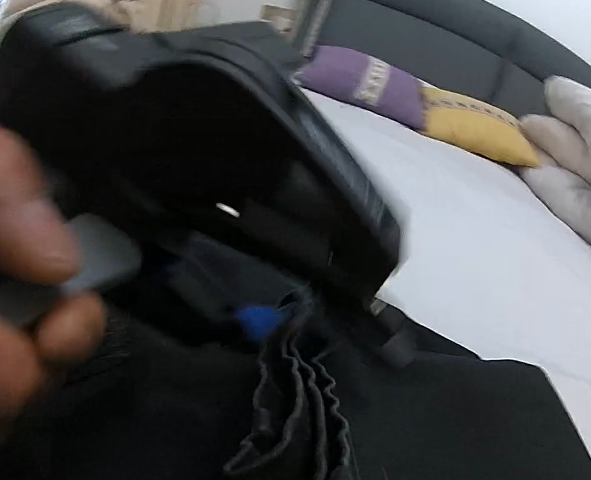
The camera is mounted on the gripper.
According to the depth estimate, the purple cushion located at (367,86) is 1.26 m from the camera.
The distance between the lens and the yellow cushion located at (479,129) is 1.27 m.
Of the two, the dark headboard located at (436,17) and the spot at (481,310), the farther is the dark headboard located at (436,17).
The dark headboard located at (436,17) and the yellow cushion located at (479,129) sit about 0.95 m from each other.
